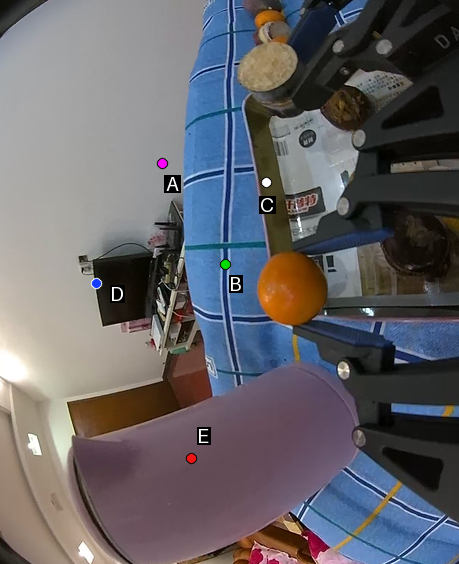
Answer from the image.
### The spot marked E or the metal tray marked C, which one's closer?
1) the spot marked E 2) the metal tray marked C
1

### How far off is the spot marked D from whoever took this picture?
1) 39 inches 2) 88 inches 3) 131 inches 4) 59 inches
4

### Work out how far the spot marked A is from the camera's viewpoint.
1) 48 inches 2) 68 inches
1

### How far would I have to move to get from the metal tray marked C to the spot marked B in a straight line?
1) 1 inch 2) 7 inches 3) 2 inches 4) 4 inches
4

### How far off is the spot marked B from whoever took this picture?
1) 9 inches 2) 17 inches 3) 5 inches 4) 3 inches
1

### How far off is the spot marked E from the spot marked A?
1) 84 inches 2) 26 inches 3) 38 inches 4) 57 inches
4

